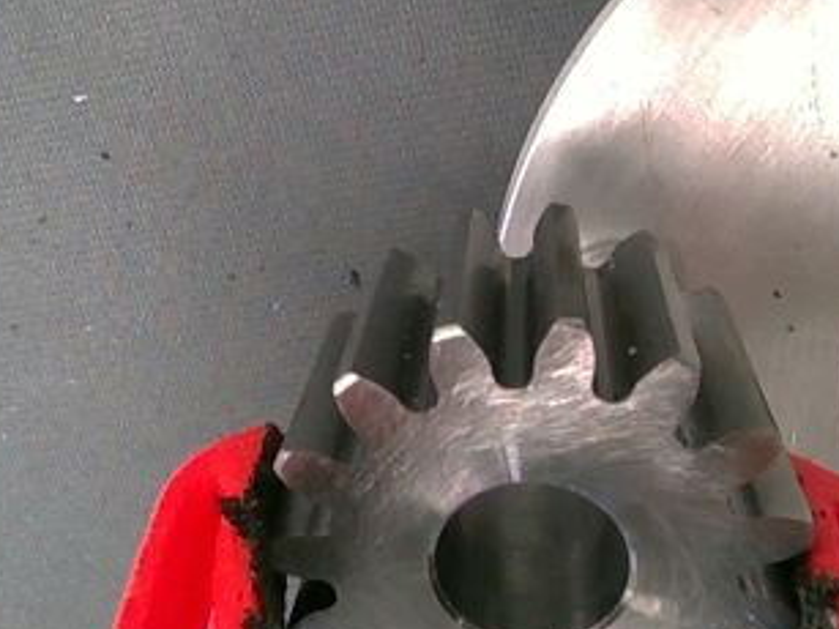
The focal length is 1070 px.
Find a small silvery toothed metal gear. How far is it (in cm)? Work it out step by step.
Position in the image: (545, 507)
Endpoints: (328, 583), (762, 403)
Span in the image = sqrt((762 - 328)**2 + (583 - 403)**2) = 470 px
True span ~ 3.5 cm
Distance = focal length * true span / span in the image = 1070 * 3.5 / 470 = 8.0 cm
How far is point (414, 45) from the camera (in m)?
0.124
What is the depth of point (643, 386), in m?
0.075
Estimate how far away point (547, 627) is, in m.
0.084
